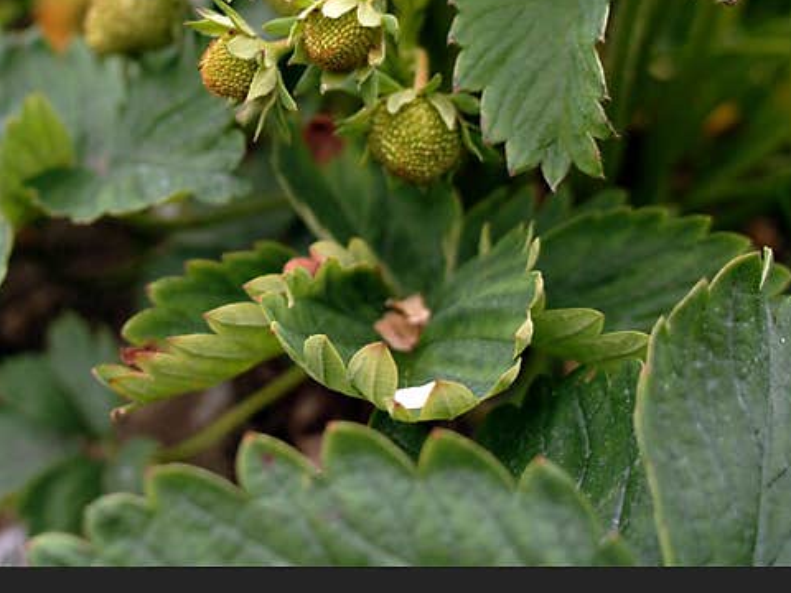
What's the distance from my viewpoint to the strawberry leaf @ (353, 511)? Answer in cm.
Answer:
The strawberry leaf @ (353, 511) sits about 29 centimetres away.
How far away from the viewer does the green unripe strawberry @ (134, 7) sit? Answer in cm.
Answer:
It's 37 centimetres away.
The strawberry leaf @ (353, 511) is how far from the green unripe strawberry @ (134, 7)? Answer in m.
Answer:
About 0.12 metres, straight-line.
